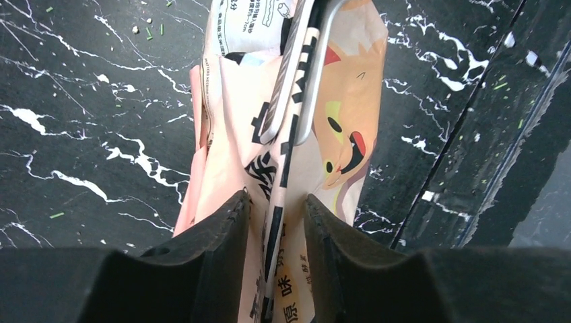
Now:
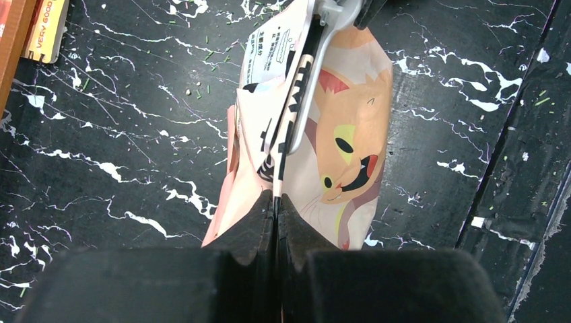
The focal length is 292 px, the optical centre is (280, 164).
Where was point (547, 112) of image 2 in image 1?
[502, 97]
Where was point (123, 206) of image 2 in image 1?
[49, 164]
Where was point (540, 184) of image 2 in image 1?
[484, 164]
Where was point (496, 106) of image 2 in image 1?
[462, 86]
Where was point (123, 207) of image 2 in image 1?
[49, 165]
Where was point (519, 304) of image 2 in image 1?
hidden
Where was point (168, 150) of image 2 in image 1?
[109, 100]
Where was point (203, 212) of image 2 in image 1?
[153, 176]
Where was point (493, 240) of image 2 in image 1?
[437, 212]
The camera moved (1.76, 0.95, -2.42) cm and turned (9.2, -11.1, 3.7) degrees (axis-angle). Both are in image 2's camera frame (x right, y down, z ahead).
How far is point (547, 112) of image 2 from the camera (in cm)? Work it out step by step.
Same point in image 1: (502, 97)
Lens distortion: small
Without the rotation = (502, 97) rotated by (-9.2, 11.1, -3.7) degrees = (594, 119)
Disparity in x = 594 - 547 = 47 px
Pixels from centre = 594 - 280 = 314 px
Depth = (focal length * move right - pixels from centre * move ahead) / disparity = (292 * 1.76 - 314 * (-2.42)) / 47 = (513.92 - (-759.88)) / 47 = 1273.8 / 47 = 27.1 cm
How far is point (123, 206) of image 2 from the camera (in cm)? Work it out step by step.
Same point in image 1: (49, 164)
Lens distortion: small
Without the rotation = (49, 164) rotated by (-9.2, 11.1, -3.7) degrees = (129, 220)
Disparity in y = 220 - 206 = 14 px
Pixels from centre = 220 - 164 = 56 px
Depth = (focal length * move down - pixels from centre * move ahead) / disparity = (292 * 0.95 - 56 * (-2.42)) / 14 = (277.4 - (-135.52)) / 14 = 412.92 / 14 = 29.5 cm
